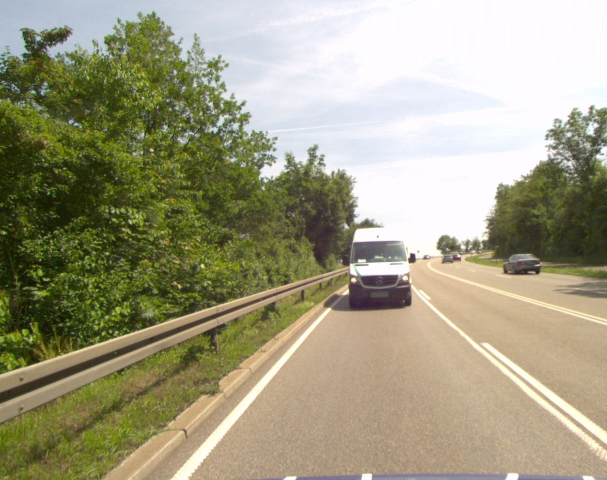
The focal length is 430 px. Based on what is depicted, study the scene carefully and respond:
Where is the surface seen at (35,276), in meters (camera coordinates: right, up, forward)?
(-4.01, -0.59, 7.31)

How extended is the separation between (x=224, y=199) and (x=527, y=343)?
9.83 meters

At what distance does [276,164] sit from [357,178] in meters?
21.3

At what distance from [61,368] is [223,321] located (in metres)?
2.22

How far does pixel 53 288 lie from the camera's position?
20.5ft

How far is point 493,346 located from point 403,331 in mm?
2359

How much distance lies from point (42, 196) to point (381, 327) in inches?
274

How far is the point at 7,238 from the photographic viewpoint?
6883 mm

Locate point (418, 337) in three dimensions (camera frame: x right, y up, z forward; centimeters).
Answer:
(242, -200, 855)

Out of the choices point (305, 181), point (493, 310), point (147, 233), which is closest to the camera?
point (147, 233)

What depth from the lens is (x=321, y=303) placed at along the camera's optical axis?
49.1ft

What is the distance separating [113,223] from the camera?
28.3 ft

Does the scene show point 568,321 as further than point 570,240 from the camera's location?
No

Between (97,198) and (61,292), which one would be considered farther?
(97,198)

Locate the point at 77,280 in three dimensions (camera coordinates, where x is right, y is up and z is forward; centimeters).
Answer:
(-293, -55, 628)

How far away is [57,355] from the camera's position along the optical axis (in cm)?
675

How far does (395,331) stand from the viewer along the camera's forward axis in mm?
9310

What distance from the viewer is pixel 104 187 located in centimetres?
801

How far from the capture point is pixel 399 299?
1293 cm

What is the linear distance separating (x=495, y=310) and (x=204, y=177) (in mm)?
10538

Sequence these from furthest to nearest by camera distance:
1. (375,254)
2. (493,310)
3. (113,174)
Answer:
(375,254) → (493,310) → (113,174)

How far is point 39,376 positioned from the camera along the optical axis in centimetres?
644

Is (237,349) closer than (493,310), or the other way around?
(237,349)
